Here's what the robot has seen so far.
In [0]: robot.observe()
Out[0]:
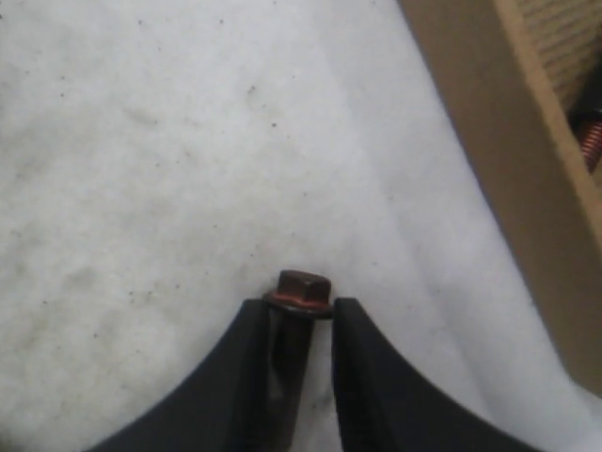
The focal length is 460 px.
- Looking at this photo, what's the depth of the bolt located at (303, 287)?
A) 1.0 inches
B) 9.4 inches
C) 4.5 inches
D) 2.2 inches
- C) 4.5 inches
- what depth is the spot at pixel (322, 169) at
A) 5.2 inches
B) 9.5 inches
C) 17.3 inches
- A) 5.2 inches
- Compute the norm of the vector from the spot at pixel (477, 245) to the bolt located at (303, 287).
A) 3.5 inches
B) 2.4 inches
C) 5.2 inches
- B) 2.4 inches
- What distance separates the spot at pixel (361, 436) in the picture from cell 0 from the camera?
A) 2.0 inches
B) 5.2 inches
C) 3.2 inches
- C) 3.2 inches
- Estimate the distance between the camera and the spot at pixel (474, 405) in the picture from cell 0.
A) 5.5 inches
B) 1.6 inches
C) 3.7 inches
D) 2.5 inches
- A) 5.5 inches
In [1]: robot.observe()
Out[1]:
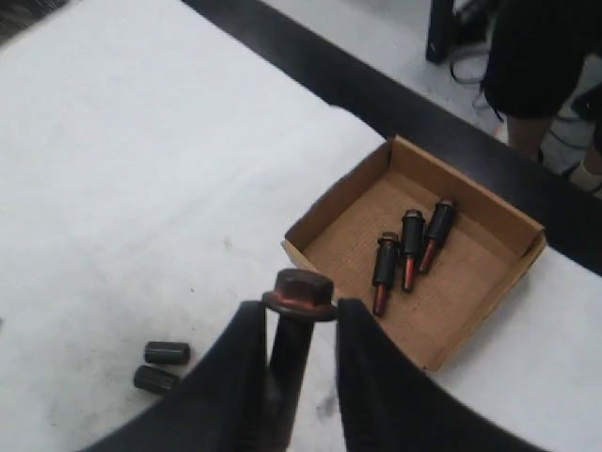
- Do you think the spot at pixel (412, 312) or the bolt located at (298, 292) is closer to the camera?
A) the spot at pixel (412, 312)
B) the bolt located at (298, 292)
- B) the bolt located at (298, 292)
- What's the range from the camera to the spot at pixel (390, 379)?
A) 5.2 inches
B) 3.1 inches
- B) 3.1 inches
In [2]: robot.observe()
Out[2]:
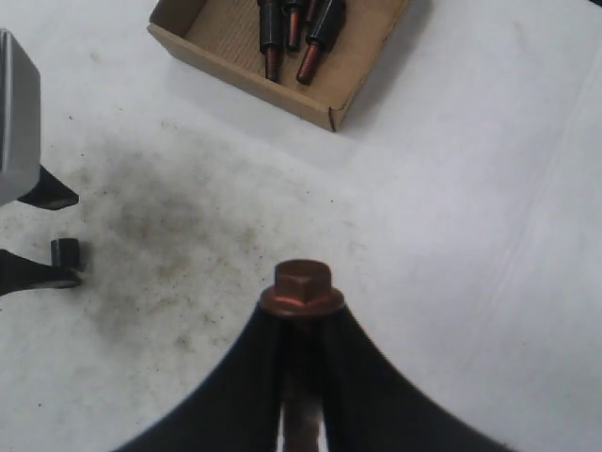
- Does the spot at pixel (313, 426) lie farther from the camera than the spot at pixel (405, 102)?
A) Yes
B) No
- B) No
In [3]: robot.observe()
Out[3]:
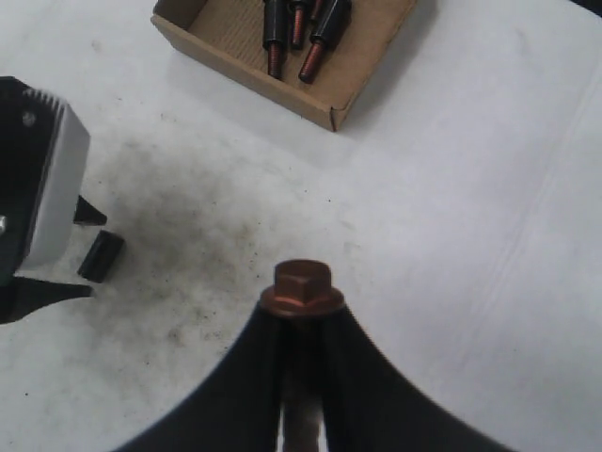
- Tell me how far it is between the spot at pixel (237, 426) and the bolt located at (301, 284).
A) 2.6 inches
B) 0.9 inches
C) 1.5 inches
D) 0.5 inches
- C) 1.5 inches
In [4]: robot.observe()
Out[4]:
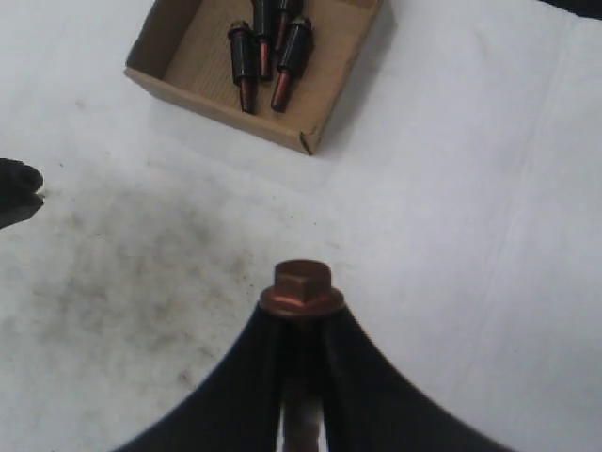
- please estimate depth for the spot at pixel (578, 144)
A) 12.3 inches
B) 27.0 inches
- A) 12.3 inches
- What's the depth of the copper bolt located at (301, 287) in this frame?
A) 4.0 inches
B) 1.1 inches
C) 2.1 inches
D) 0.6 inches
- A) 4.0 inches
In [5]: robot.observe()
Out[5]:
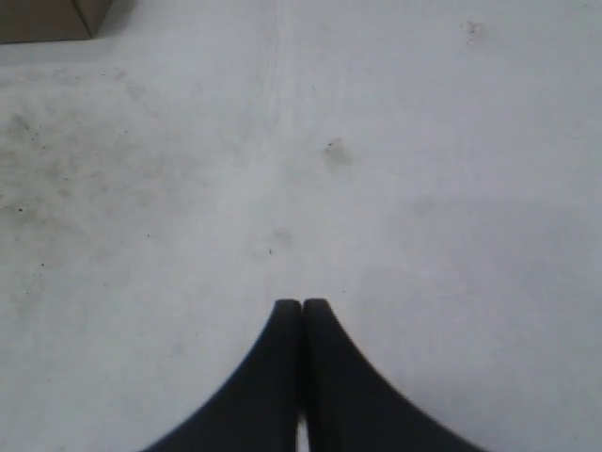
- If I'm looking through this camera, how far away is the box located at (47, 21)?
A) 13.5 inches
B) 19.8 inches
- A) 13.5 inches
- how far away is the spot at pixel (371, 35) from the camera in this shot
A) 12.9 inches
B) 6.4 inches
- A) 12.9 inches
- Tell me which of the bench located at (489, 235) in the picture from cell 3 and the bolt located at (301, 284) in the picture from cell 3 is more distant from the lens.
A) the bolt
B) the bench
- B) the bench
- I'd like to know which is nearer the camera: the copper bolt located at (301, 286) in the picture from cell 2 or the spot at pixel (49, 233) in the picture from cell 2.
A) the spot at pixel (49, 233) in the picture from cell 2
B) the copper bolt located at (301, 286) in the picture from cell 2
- B) the copper bolt located at (301, 286) in the picture from cell 2
